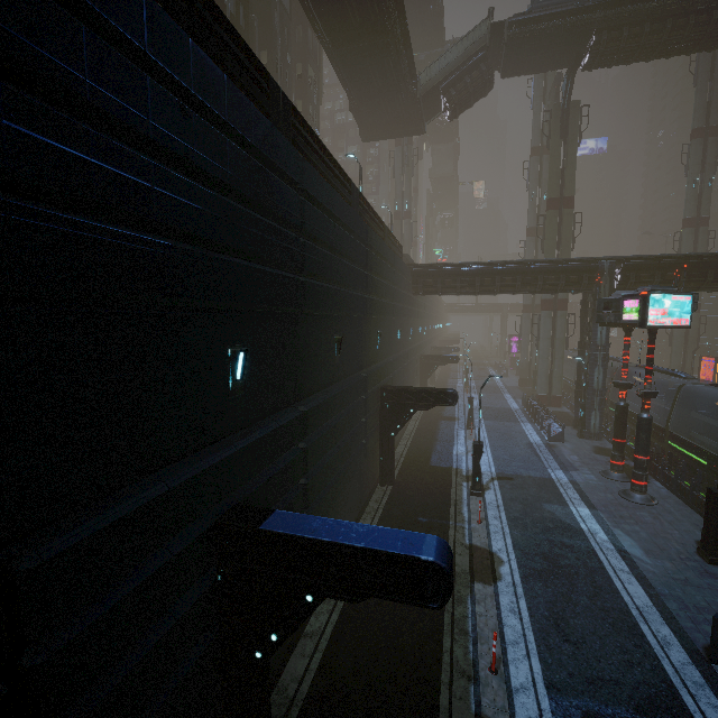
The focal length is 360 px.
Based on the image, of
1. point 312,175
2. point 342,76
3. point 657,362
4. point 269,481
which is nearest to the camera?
point 269,481

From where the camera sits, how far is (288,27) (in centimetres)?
2778

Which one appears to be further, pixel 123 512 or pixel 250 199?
pixel 250 199

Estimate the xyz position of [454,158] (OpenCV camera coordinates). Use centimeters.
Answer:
(1885, -3936, 7056)

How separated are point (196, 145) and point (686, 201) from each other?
170 feet

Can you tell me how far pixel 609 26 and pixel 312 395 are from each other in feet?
115

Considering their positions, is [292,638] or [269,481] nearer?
[269,481]

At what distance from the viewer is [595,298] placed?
23.7 metres

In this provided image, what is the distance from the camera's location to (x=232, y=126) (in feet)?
19.0

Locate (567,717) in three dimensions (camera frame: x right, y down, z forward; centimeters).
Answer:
(427, 735, 736)

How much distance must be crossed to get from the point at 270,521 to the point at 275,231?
17.5 feet

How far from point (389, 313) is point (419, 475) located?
8687 mm

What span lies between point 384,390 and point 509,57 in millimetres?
30315

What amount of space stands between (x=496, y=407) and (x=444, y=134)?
53624mm

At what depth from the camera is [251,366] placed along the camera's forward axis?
6.92 m

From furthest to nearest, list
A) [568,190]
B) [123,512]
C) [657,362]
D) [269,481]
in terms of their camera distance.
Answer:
[657,362] → [568,190] → [269,481] → [123,512]

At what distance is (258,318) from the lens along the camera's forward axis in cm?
709

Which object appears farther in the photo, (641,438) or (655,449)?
(655,449)

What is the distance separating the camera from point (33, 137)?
3.12m

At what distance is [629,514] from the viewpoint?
15.2 meters

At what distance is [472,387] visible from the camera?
4434cm

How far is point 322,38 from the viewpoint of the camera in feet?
79.3

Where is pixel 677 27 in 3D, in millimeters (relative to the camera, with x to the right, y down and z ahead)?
(22162, -23100, 25016)
